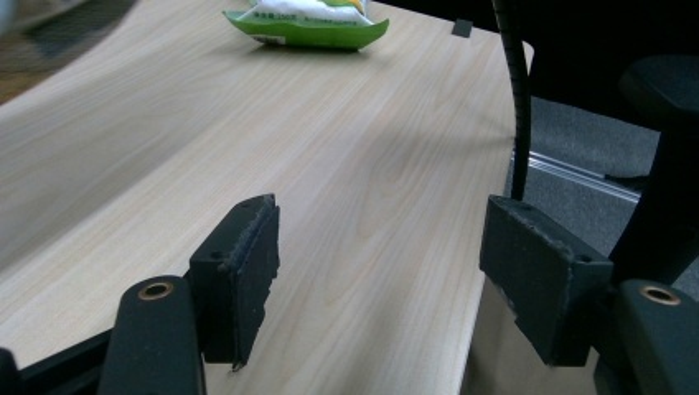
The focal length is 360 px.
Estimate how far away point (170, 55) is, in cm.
32.1
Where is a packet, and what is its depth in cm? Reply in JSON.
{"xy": [328, 23], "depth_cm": 32.0}
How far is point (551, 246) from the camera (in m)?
0.07
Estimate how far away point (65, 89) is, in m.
0.27
